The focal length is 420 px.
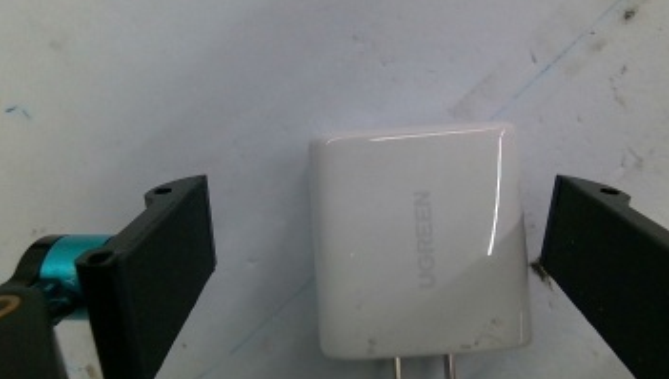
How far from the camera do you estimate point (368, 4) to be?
0.384 ft

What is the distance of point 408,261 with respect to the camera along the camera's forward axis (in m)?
0.09

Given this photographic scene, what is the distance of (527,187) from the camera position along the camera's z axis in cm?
11.4

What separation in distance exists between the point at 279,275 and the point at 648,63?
0.12 m

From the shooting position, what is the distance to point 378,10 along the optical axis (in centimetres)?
11.7

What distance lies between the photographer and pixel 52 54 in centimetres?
11.8

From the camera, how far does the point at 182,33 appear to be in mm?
118

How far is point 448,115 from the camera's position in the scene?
115 mm

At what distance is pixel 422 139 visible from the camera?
9.0 centimetres

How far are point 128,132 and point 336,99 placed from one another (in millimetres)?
59

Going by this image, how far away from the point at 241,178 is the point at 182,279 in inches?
1.55

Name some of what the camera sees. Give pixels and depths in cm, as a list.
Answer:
- white mat (225,61): 11.7 cm
- charger (418,240): 9.0 cm

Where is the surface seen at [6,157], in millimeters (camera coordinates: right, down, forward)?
(-92, -9, 117)

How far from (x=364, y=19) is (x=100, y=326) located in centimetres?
9.8

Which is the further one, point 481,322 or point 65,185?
point 65,185

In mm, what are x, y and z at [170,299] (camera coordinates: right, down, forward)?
(-30, 21, 77)

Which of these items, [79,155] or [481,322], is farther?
[79,155]
